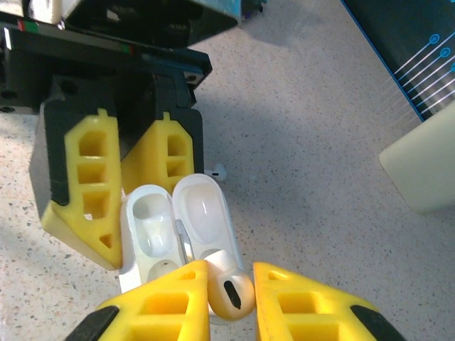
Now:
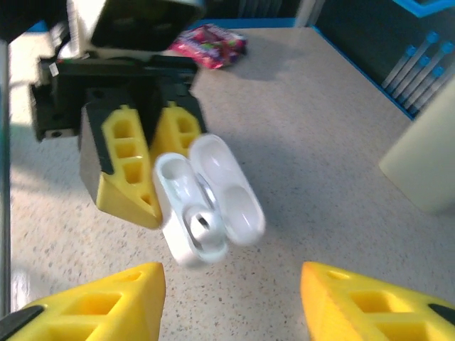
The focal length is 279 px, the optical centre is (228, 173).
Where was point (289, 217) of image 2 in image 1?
[286, 200]
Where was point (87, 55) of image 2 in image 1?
moved
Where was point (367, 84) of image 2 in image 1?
[380, 66]
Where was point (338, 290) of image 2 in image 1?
on the gripper
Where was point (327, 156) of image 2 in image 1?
[331, 140]
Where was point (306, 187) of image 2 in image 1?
[306, 170]
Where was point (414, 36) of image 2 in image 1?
[442, 22]
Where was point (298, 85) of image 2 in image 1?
[311, 56]
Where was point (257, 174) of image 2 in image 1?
[259, 150]
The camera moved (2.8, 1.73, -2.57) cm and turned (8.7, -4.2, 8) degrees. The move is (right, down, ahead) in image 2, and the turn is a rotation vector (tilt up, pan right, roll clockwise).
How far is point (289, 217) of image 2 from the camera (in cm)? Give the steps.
Match in image 1: (286, 200)
Lens distortion: small
With the camera's turn undone = (286, 200) rotated by (-8.7, 4.2, -8) degrees = (316, 234)
Parallax in x = 316 - 289 = 27 px
Pixels from centre = 316 - 228 = 88 px
Depth = (focal length * move right - pixels from centre * move ahead) / parallax = (279 * 2.8 - 88 * (-2.57)) / 27 = (781.2 - (-226.16)) / 27 = 1007.36 / 27 = 37.3 cm
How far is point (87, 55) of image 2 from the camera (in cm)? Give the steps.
Match in image 1: it moved, so can't triangulate
Depth: about 14.8 cm
